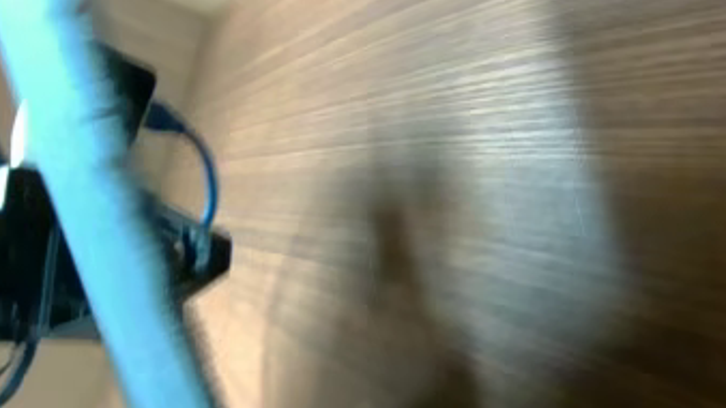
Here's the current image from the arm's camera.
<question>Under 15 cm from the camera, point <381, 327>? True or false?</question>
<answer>false</answer>
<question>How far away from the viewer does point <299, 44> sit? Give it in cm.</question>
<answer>Somewhere near 50.7 cm.</answer>
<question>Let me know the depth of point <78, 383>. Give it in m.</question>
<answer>0.869 m, roughly.</answer>
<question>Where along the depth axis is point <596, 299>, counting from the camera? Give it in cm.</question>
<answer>It's roughly 19.5 cm from the lens.</answer>
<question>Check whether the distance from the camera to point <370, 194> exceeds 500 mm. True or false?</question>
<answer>false</answer>
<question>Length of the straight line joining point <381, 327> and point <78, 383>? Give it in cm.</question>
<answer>Estimated: 70.1 cm.</answer>
